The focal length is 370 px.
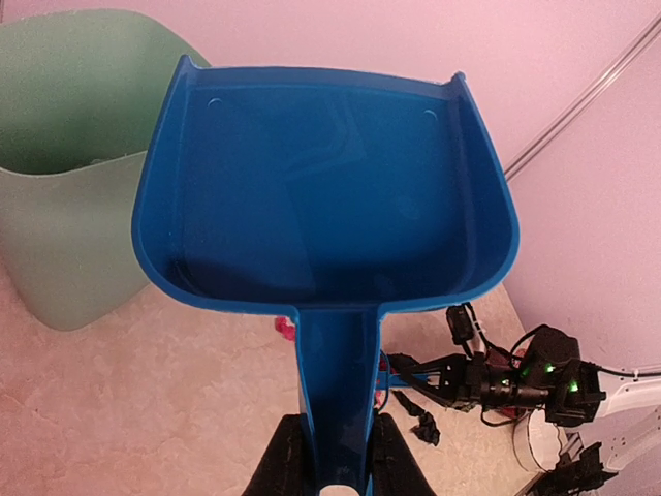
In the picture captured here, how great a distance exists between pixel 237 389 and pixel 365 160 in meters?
0.354

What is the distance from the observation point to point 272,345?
18.05 inches

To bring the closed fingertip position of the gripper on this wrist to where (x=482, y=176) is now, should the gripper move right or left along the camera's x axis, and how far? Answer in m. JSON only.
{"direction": "right", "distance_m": 0.053}

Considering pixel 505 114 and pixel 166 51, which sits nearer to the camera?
pixel 166 51

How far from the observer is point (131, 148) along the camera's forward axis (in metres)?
0.371

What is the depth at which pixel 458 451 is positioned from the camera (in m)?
0.507

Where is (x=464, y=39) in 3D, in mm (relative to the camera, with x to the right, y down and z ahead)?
(243, -383, 564)

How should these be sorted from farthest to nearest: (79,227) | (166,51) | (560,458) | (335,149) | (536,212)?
(536,212), (560,458), (166,51), (79,227), (335,149)

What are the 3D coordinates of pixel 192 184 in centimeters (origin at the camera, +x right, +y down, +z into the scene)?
(-4.9, -2.3, 12.2)

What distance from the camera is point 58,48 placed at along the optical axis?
0.243 metres

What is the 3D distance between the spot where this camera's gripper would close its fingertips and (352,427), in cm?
1.8

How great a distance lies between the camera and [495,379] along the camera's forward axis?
16.54 inches

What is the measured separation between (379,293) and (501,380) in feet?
1.308

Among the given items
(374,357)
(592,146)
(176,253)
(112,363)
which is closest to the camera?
(374,357)

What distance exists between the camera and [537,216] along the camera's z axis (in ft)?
2.939

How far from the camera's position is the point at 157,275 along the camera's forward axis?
86 millimetres

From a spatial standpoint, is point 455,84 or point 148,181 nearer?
point 148,181

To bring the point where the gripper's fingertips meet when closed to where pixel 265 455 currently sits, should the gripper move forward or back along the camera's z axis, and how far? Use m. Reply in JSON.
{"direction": "back", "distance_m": 0.022}

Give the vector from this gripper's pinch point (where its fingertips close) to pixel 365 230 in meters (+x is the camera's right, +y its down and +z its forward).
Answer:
(0.010, -0.057, 0.029)

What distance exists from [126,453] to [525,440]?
2.120 ft

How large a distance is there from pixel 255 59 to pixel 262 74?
1.425 feet

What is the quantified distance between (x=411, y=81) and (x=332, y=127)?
45 mm

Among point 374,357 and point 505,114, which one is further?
point 505,114

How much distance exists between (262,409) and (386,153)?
1.196 ft

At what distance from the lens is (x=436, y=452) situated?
486 mm

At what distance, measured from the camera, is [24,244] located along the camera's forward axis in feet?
0.613

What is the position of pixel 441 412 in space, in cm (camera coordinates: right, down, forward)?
(18.0, 26.8, 53.8)
